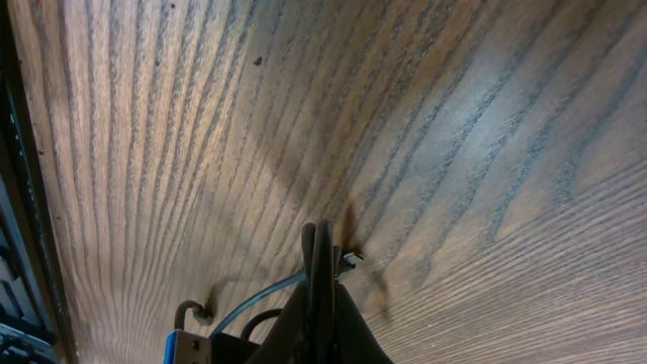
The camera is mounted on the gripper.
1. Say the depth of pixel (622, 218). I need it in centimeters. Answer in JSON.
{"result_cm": 11.4}
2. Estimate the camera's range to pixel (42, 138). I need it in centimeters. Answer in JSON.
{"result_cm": 16.2}
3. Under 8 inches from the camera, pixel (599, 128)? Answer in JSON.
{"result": true}
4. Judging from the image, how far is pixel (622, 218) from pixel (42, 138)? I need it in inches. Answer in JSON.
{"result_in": 9.9}
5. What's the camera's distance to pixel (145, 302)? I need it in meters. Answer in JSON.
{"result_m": 0.269}
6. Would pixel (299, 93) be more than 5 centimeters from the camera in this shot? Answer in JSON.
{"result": true}
